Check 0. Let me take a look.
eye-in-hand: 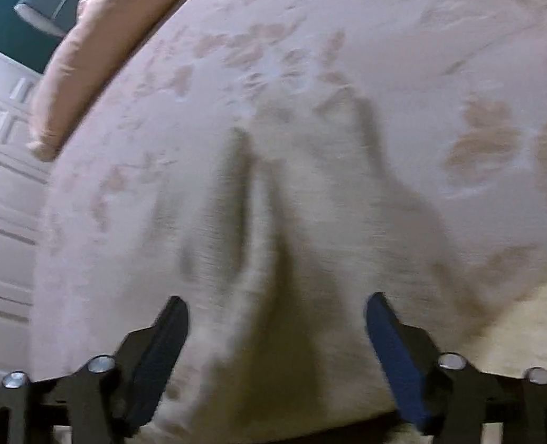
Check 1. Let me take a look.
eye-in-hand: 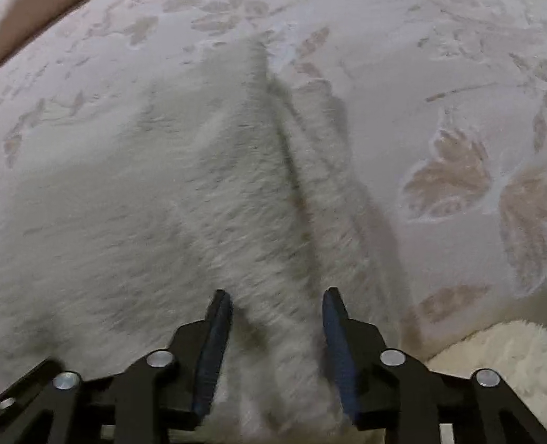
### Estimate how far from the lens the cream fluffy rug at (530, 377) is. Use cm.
11.5cm

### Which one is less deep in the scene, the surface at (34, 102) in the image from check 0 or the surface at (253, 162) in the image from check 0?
the surface at (253, 162) in the image from check 0

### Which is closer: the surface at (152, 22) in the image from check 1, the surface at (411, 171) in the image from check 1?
the surface at (411, 171) in the image from check 1

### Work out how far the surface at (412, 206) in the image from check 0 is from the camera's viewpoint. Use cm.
18.9cm

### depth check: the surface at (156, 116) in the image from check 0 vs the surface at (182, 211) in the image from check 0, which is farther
the surface at (156, 116) in the image from check 0

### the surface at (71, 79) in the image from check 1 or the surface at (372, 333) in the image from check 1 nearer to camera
the surface at (372, 333) in the image from check 1

